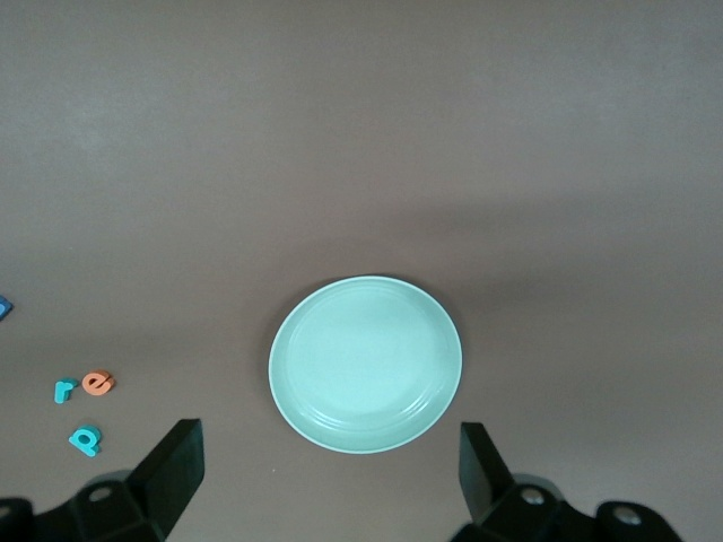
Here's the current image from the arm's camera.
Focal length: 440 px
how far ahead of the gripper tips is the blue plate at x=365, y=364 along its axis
0.297 meters.
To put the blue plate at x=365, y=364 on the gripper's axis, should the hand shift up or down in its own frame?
Down.
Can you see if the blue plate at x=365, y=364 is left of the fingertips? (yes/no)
No.
